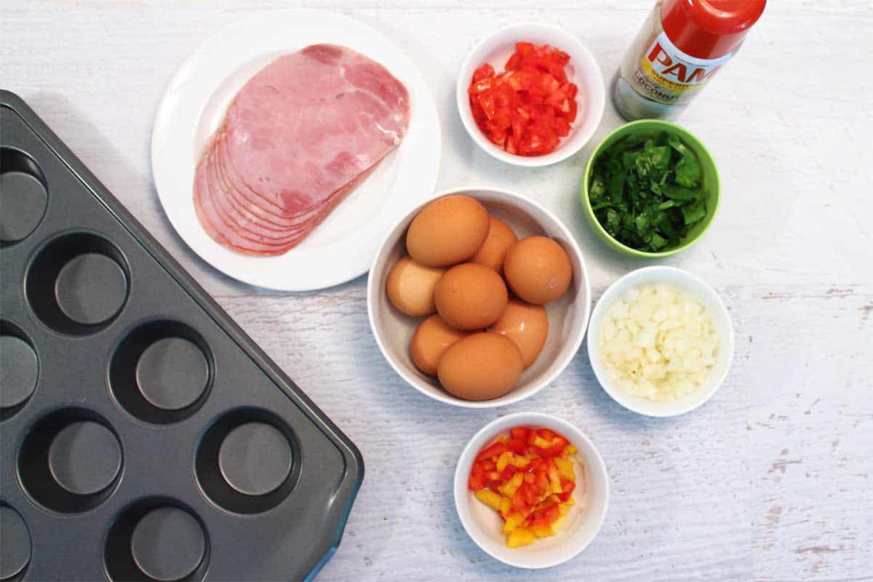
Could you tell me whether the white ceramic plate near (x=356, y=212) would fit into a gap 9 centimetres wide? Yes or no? no
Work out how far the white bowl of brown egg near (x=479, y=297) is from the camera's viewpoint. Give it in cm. 58.7
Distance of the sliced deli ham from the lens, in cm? 66.4
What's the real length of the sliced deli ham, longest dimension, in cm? 16.7
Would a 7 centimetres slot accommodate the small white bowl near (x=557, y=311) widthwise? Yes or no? no
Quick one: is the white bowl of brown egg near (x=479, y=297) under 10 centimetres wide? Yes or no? no
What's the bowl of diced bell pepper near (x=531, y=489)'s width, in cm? 10.1
